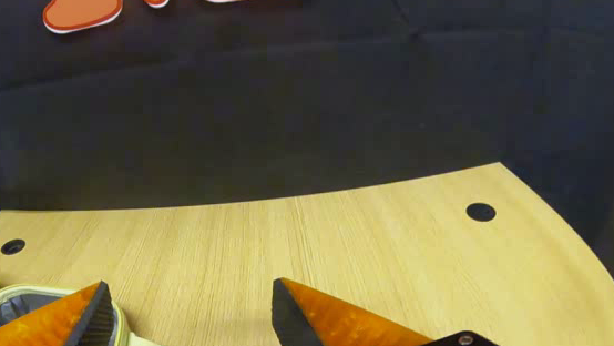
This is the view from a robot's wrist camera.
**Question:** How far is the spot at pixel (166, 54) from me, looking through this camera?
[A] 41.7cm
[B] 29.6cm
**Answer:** [A] 41.7cm

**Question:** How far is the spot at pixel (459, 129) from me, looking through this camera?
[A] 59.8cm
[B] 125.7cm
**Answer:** [A] 59.8cm

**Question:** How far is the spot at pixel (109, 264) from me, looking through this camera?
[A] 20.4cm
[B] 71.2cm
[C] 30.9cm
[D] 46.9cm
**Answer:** [D] 46.9cm

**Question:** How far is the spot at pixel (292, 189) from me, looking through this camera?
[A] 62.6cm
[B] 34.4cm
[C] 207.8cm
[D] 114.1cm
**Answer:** [A] 62.6cm

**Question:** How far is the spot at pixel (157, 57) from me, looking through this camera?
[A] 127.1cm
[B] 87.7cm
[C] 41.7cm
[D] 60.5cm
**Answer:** [C] 41.7cm

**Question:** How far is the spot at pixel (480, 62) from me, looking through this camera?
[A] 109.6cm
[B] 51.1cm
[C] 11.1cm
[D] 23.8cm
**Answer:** [B] 51.1cm

